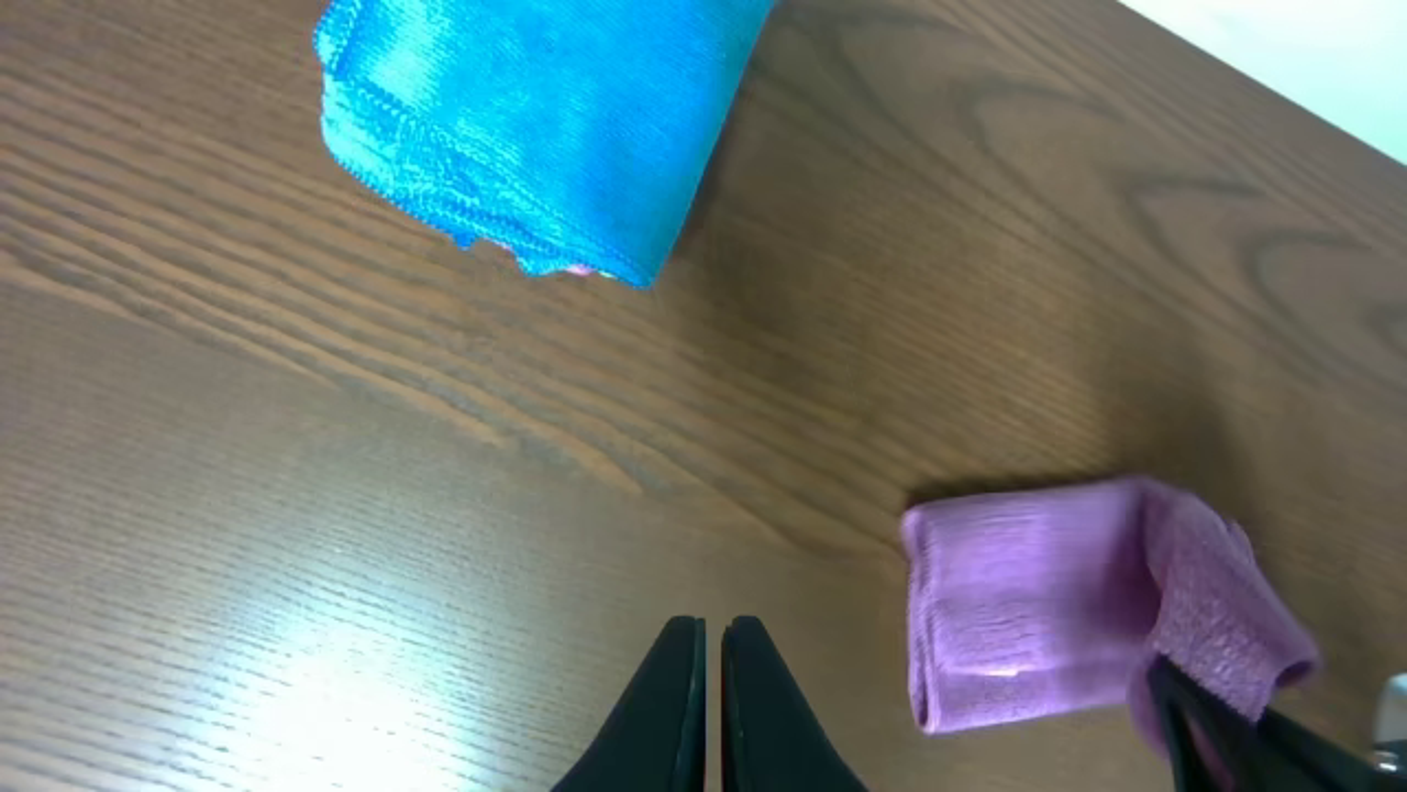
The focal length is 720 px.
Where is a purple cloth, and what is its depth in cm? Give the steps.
Location: (1087, 579)
Edge pixels: (1106, 483), (1115, 703)
Size in the image = sqrt((1115 - 1106)^2 + (703 - 483)^2) = 220 px
Real size ≈ 11.7 cm
Distance = focal length * real size / size in the image = 720 * 11.7 / 220 = 38.3 cm
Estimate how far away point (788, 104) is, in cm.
35.8
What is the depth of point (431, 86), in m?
0.22
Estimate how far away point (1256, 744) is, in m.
0.24
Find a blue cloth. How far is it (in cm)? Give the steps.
Location: (524, 113)
Edge pixels: (326, 143), (715, 143)
Size in the image = 715 - 326 = 389 px
Real size ≈ 13.7 cm
Distance = focal length * real size / size in the image = 720 * 13.7 / 389 = 25.4 cm
